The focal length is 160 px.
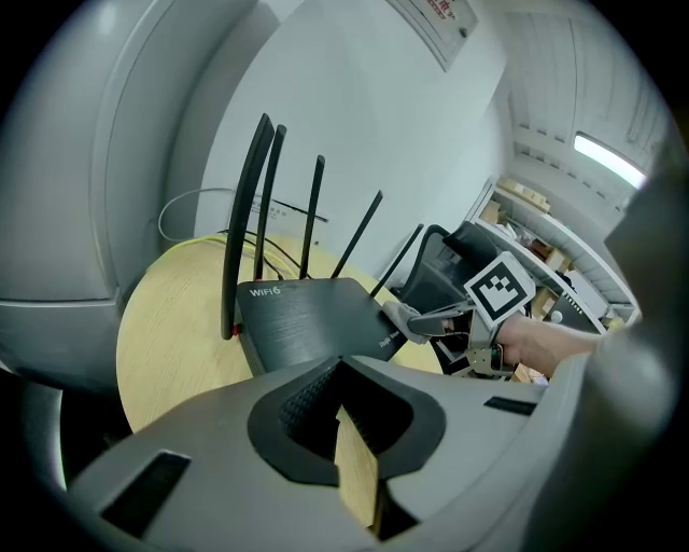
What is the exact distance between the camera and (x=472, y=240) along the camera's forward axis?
2.390 ft

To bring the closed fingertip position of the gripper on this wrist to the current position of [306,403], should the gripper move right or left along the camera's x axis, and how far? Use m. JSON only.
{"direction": "left", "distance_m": 0.025}

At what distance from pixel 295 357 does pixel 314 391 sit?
91mm

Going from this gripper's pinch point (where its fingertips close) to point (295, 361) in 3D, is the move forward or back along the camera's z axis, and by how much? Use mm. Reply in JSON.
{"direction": "forward", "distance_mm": 35}

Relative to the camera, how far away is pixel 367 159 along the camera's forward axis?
0.495m

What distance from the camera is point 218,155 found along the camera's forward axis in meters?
0.298

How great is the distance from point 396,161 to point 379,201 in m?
0.435

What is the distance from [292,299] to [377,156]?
56.6 centimetres

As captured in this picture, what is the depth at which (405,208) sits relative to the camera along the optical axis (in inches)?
28.83

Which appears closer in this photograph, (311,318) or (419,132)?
(311,318)

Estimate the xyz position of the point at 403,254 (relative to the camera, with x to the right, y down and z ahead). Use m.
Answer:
(0.123, -0.034, 0.319)

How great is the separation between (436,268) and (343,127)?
797 mm

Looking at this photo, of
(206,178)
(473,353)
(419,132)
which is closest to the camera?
(473,353)

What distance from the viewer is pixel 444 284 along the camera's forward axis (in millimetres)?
841

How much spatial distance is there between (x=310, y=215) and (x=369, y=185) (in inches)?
17.92

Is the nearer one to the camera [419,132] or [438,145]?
[419,132]

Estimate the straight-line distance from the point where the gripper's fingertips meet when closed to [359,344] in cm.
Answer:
10.8

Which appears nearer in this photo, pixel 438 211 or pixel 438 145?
pixel 438 145

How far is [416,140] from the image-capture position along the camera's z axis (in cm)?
52.1

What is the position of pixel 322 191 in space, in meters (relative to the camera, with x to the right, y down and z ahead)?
(-0.066, -0.263, 0.499)

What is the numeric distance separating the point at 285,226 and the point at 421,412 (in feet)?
1.728

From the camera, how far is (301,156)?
40.2 centimetres

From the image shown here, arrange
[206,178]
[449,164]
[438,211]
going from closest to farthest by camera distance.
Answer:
[206,178]
[449,164]
[438,211]

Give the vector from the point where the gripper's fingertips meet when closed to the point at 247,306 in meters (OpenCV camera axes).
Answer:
(-0.116, -0.014, 0.057)

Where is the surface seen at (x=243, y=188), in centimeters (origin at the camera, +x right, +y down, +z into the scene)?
(-6.8, -5.7, 9.4)

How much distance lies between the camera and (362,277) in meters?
0.518

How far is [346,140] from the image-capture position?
42.4cm
